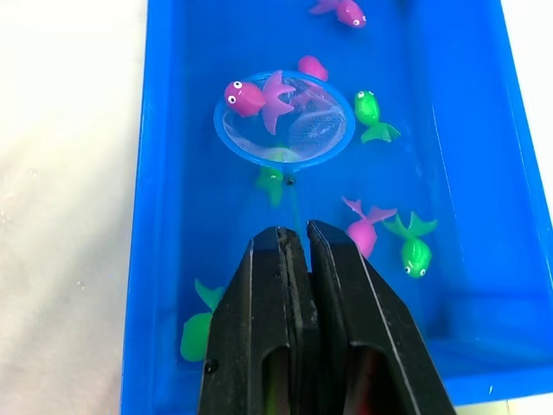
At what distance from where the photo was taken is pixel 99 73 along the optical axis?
0.19 meters

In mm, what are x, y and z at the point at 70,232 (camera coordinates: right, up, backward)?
(-99, -13, -160)

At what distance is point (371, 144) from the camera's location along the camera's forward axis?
205 mm

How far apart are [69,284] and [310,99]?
0.485 feet

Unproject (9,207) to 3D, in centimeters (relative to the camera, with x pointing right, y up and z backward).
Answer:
(-12.8, -0.1, -16.0)

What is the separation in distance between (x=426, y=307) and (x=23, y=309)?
0.644 feet

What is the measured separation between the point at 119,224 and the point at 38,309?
0.160ft

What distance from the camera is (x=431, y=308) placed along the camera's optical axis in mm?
186

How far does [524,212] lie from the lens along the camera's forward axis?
0.526 ft

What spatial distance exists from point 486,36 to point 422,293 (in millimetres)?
144

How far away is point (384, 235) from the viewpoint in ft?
0.63

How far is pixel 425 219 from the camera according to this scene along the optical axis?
200mm

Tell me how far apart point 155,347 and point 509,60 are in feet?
0.70

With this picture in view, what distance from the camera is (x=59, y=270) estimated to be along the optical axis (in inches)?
6.02

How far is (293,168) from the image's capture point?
0.17 meters

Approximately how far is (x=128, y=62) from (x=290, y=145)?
0.355ft

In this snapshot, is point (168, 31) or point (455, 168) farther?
point (455, 168)

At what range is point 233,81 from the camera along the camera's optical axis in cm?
19.8

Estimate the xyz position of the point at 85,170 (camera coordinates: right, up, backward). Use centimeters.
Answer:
(-9.8, 1.7, -17.1)

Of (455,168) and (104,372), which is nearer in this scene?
(104,372)
